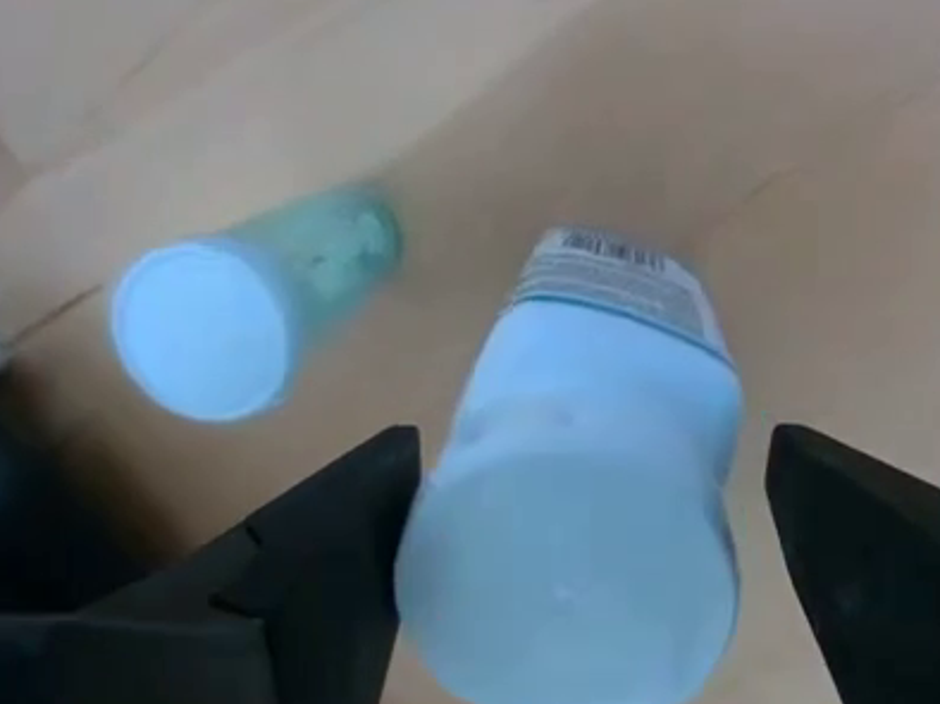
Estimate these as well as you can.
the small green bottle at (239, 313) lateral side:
left
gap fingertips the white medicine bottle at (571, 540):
2.7 centimetres
